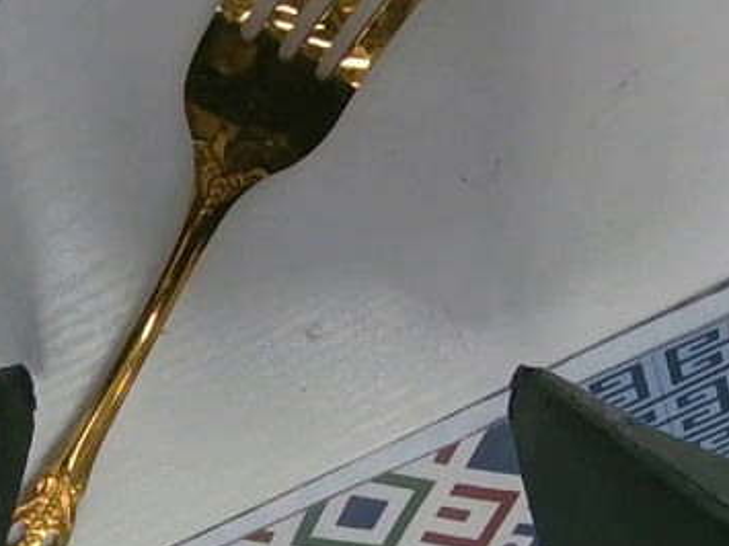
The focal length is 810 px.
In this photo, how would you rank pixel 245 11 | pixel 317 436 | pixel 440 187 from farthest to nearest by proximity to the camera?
pixel 317 436 → pixel 440 187 → pixel 245 11

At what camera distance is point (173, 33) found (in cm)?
12.7

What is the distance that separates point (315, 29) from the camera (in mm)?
131

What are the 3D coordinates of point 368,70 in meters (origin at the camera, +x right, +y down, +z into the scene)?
(0.000, -0.034, 0.136)

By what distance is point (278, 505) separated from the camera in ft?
0.580

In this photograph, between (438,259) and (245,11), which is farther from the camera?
(438,259)

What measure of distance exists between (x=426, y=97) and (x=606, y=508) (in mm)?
72

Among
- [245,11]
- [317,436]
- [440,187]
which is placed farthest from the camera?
[317,436]

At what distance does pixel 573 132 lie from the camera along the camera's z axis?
150 millimetres

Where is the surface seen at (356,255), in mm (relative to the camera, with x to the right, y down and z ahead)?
(-2, -3, 152)

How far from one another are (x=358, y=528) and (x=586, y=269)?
77mm

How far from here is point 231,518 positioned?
177 mm

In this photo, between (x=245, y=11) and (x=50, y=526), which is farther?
(x=50, y=526)

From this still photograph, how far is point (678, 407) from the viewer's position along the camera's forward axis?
0.611 ft

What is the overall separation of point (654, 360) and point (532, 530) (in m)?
0.051

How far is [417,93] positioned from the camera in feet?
0.461

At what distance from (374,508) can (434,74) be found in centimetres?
9.7

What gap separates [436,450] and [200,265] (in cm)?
6.8

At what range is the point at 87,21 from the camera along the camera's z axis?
123mm

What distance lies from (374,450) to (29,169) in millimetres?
92

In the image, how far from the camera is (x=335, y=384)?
165 mm

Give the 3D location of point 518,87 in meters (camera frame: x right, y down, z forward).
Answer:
(0.026, -0.032, 0.144)
